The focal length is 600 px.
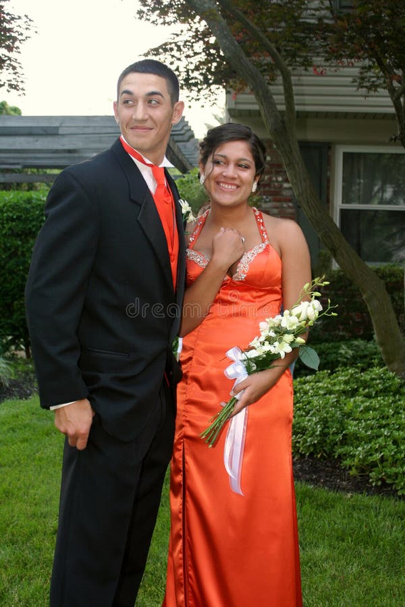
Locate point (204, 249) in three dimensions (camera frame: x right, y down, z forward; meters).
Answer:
(0.01, -0.26, 2.92)

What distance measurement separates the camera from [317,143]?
938 centimetres

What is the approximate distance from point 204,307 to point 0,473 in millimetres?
3115

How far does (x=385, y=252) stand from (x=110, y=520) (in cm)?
823

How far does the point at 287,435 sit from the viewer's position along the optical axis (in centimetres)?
278

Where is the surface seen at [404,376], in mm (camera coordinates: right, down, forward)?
(2220, 804, 6598)

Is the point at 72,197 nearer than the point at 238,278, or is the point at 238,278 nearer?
the point at 72,197

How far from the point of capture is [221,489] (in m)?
2.68

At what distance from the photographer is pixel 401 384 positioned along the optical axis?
21.0ft

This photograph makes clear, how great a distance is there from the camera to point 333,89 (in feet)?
28.3

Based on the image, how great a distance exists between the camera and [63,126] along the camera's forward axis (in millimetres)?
10703

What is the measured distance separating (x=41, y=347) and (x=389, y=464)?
3.63 metres

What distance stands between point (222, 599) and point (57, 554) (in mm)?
857

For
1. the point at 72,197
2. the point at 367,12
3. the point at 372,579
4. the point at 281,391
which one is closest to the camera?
the point at 72,197

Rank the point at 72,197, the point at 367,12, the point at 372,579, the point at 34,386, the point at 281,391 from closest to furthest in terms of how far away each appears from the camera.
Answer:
the point at 72,197
the point at 281,391
the point at 372,579
the point at 367,12
the point at 34,386

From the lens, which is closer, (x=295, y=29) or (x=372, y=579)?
(x=372, y=579)

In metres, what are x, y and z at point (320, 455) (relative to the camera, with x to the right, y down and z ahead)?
(1.04, 1.34, 5.30)

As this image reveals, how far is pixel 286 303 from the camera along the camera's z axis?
277 cm

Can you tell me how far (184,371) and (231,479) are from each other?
55 centimetres

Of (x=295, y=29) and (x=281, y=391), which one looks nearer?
(x=281, y=391)

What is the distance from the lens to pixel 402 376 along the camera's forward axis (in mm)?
6617

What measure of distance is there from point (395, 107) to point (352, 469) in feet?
12.9

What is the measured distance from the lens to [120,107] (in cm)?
234
